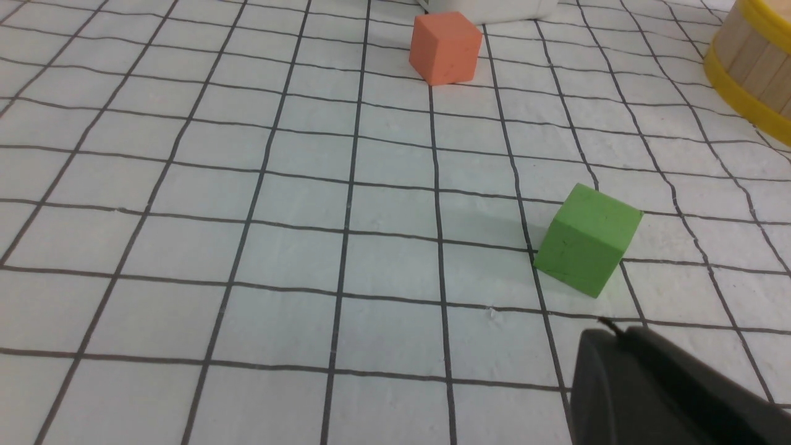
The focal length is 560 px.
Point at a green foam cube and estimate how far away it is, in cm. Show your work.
Position in the image: (586, 247)
Edge pixels: (565, 283), (608, 196)
Size in pixels = √((608 − 565)² + (283 − 196)²) = 97 px
Physical size ≈ 4.6 cm
Distance from the camera = focal length × physical size ÷ size in pixels = 560 × 4.6 ÷ 97 = 26.6 cm
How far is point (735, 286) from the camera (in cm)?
28.8
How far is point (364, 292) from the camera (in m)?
0.252
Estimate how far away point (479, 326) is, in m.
0.248
